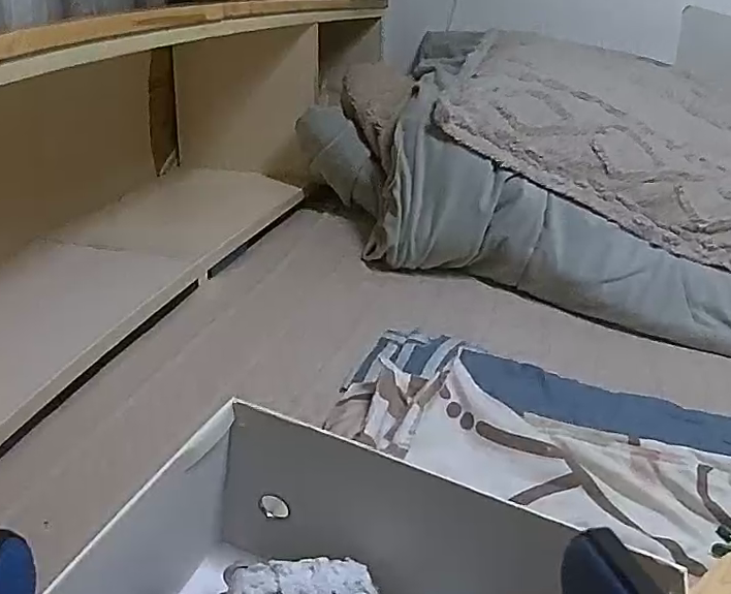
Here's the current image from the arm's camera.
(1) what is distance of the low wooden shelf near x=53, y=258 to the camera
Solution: 0.691 meters
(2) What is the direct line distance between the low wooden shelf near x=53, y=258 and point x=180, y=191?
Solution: 0.269 meters
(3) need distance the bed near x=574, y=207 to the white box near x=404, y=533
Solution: 0.545 meters
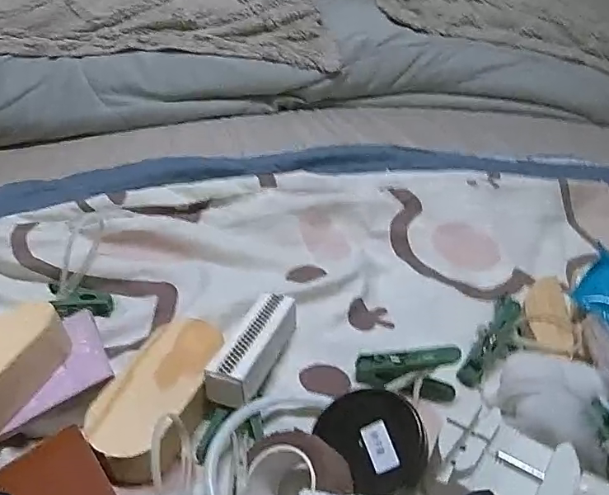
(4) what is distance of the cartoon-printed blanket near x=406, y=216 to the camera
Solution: 0.352 meters
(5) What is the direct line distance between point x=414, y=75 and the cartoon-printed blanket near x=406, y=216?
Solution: 0.397 meters
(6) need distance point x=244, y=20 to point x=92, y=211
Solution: 0.395 meters
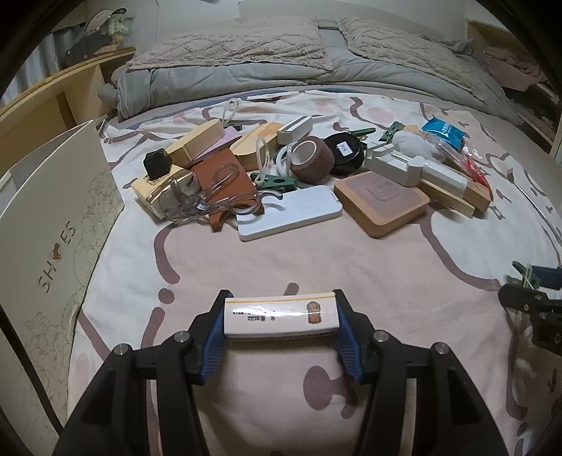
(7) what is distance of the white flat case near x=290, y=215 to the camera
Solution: 0.166 meters
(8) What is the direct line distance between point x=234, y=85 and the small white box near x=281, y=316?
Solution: 0.662 meters
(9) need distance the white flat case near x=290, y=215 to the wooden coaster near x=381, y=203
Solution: 0.074 meters
